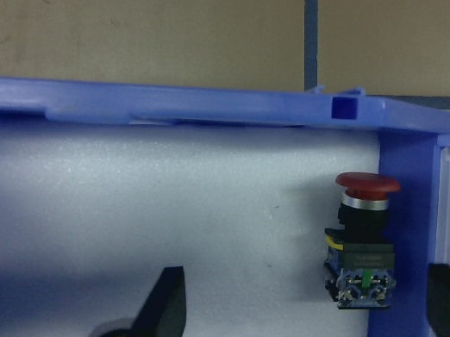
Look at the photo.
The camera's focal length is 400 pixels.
Does the red-capped button located at (364,185) sit on the left-hand side of the gripper in this picture? (Y/N)
=> N.
Does the TCP fall short of the red-capped button located at (364,185) after 20 cm along its heading? (Y/N)
=> N.
